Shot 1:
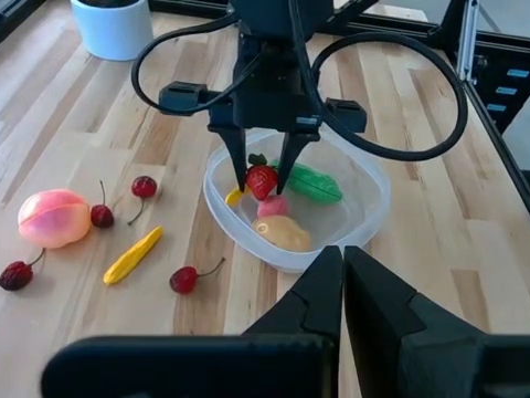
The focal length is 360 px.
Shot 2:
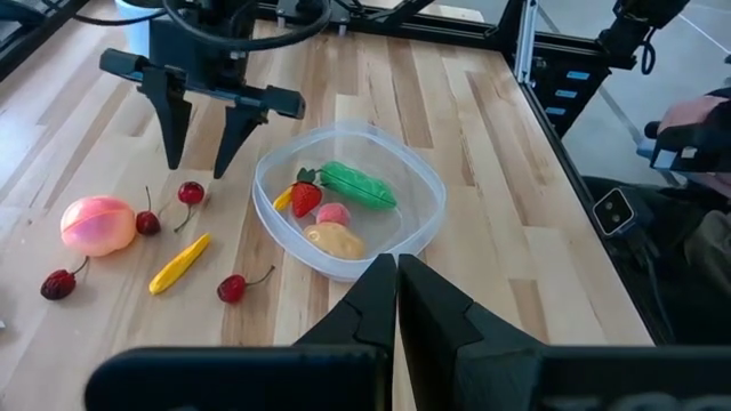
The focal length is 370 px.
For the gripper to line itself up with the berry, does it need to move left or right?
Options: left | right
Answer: left
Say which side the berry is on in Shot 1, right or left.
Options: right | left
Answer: left
